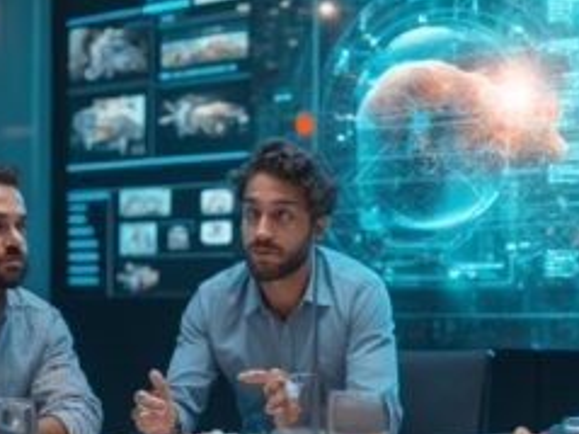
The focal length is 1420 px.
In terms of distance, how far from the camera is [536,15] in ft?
16.0

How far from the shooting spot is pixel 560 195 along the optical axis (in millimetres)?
4773

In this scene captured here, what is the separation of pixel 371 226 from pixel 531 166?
682 mm

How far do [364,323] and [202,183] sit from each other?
6.86ft

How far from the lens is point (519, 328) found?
4.86m

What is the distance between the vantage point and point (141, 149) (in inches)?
240

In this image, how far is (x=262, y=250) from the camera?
3.98 m

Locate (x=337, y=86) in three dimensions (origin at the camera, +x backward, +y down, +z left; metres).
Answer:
(-5.39, -0.50, -0.18)

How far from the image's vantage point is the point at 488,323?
4.93 meters

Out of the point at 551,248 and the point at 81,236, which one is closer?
the point at 551,248

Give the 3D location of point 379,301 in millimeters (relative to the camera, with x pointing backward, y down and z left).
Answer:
(-3917, 235, -248)

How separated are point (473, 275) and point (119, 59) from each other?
81.1 inches

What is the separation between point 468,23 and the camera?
16.5ft

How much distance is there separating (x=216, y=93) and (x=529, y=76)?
4.81 feet

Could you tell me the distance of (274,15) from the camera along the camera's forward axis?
5610 mm

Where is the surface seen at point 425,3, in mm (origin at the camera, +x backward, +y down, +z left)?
(-5156, -772, -491)

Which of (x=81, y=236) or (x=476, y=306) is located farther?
(x=81, y=236)

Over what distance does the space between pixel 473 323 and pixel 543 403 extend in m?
0.37

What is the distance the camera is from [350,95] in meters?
5.36

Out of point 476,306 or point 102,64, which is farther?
point 102,64

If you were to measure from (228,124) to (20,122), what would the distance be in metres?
1.18
